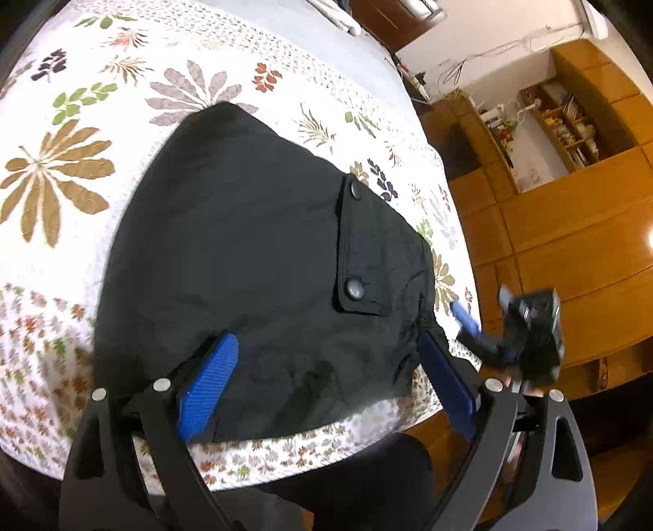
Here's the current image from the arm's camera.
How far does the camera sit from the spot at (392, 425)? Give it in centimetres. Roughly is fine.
28 cm

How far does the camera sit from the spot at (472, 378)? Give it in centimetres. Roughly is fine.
8 cm

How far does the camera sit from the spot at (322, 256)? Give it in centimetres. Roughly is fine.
20 cm

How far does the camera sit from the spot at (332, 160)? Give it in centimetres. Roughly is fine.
35 cm

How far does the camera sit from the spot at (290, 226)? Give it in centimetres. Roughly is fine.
18 cm

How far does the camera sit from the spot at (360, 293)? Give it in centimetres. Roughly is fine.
20 cm

